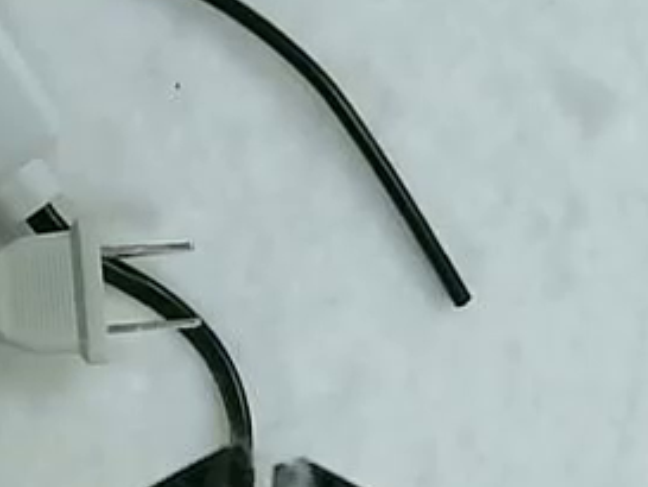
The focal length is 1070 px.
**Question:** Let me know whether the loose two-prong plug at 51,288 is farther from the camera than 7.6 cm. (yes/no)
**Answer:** yes

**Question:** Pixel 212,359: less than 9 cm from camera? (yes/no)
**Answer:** no

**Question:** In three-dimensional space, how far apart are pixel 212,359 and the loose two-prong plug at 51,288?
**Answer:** 3.4 cm

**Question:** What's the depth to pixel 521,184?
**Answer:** 19.9 cm

